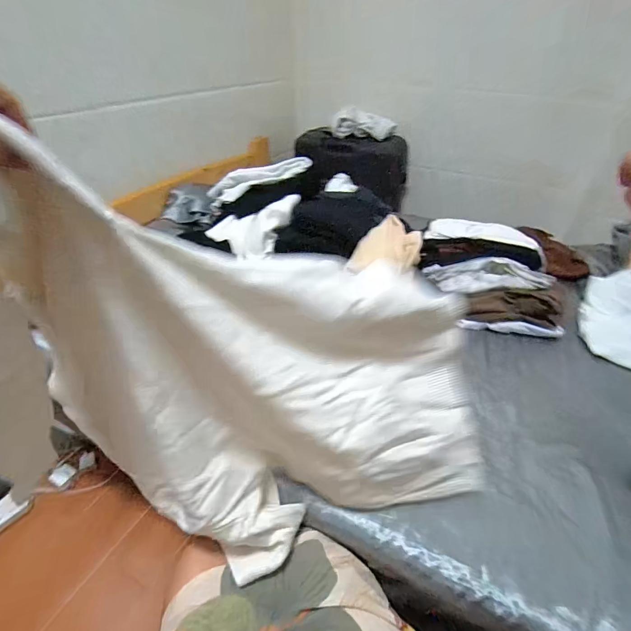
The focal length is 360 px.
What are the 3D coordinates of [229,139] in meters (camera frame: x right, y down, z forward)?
(-0.420, -0.855, 1.754)

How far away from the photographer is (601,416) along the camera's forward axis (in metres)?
0.683

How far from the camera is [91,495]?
1103mm

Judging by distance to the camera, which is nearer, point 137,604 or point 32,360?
point 32,360

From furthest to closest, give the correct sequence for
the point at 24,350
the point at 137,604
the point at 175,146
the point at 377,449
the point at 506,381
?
1. the point at 175,146
2. the point at 137,604
3. the point at 506,381
4. the point at 377,449
5. the point at 24,350

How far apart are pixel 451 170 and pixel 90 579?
1.988 m

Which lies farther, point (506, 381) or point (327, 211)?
point (327, 211)

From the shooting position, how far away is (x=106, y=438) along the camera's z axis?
483 mm

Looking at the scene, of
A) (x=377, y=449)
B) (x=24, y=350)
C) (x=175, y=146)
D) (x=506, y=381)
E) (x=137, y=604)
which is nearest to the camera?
(x=24, y=350)

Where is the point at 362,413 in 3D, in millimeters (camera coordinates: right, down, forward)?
(60, 125, 460)

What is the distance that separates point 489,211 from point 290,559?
1631 millimetres

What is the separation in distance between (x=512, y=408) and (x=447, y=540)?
0.978 feet

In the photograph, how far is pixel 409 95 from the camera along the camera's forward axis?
1.638m

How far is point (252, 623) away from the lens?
0.455m

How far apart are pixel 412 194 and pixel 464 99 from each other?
45.4 centimetres

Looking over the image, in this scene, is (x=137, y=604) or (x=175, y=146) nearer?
(x=137, y=604)

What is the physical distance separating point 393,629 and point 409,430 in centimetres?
24.0

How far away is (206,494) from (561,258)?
1.264m

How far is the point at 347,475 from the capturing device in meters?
0.479

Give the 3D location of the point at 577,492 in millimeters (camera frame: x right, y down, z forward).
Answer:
(407, 275, 560)

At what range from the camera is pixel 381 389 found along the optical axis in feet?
1.550

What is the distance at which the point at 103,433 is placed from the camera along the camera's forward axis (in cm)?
47.7

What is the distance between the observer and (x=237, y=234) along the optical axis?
1011mm
